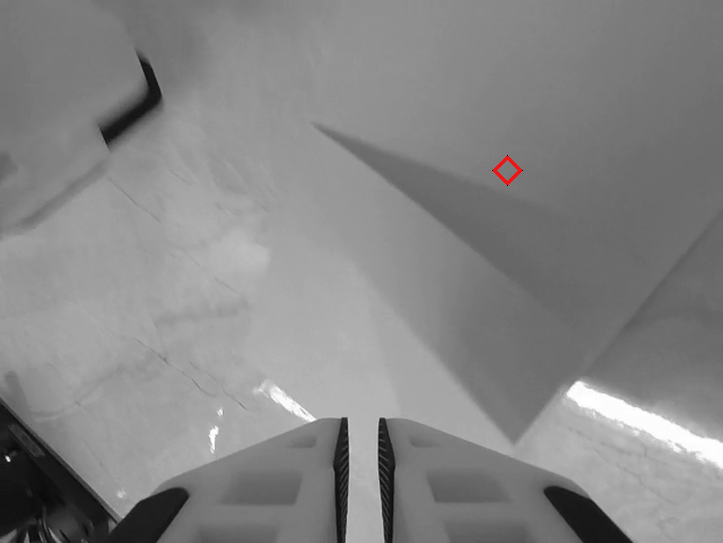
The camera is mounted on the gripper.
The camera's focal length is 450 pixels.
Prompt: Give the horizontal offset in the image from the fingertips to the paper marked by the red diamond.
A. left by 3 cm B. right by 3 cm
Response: B

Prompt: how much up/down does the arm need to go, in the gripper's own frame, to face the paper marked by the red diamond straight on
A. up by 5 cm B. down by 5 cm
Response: A

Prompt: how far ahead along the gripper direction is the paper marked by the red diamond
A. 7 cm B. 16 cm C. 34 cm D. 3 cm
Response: D

